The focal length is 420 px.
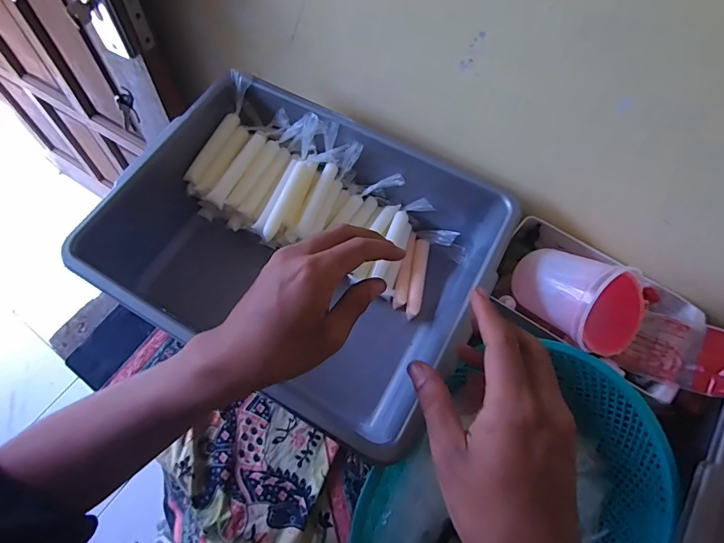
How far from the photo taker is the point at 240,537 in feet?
1.353

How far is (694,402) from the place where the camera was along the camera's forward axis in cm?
46.8

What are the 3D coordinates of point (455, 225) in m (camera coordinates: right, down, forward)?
(0.110, -0.055, 0.520)

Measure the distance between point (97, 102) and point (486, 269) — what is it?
0.772 metres

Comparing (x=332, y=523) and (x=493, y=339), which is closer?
(x=493, y=339)

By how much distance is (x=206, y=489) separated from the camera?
0.425 m

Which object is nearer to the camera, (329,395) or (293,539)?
(293,539)

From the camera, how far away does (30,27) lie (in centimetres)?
64.3

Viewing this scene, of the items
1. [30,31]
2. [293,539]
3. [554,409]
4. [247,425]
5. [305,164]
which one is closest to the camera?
[554,409]

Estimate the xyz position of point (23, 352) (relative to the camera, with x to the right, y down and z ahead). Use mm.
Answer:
(-931, 222, 1076)

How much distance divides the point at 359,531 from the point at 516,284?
0.922 ft

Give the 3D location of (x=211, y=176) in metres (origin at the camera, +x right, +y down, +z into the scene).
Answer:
(-0.184, -0.115, 0.499)

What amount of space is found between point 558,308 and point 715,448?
0.505 ft

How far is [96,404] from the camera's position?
29.4 cm

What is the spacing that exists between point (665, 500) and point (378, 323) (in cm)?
30.0

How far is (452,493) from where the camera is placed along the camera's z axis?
0.253m

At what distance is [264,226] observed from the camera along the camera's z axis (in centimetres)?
47.5

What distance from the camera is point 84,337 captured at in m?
0.475

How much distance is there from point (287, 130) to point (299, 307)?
31.3 centimetres

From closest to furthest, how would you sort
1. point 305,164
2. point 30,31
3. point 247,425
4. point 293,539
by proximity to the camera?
1. point 293,539
2. point 247,425
3. point 305,164
4. point 30,31

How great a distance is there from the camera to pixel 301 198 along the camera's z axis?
1.662 ft

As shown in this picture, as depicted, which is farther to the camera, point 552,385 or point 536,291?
point 536,291

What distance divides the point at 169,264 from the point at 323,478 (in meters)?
0.316
